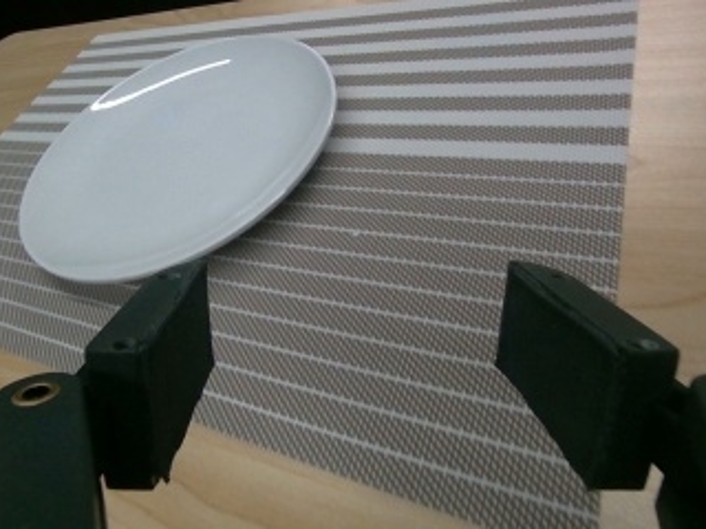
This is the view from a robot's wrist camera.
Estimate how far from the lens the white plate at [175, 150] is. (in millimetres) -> 295 millimetres from the camera.
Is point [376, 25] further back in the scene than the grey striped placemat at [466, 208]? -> Yes
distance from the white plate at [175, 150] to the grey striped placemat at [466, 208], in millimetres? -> Roughly 186 millimetres in a straight line.
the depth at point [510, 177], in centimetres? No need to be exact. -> Approximately 22 centimetres.
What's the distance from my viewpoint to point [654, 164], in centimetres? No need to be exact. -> About 20 centimetres.
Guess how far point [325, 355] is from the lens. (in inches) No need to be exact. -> I'd estimate 7 inches.
